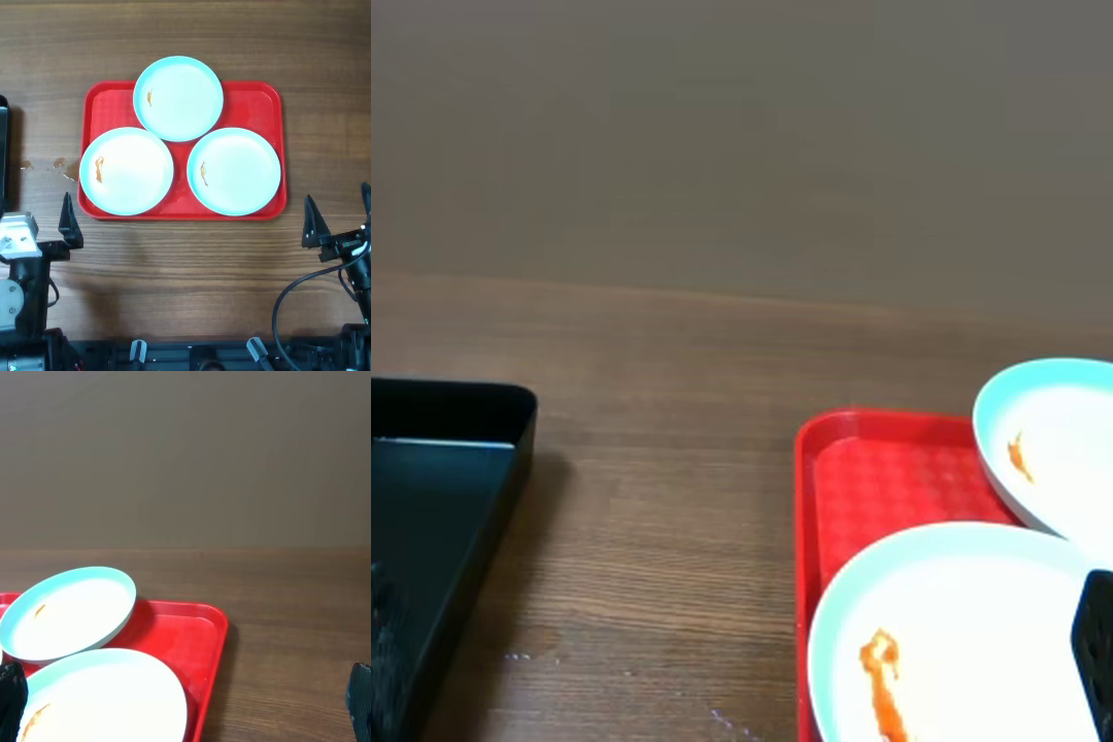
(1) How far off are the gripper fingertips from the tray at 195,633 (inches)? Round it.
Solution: 12 inches.
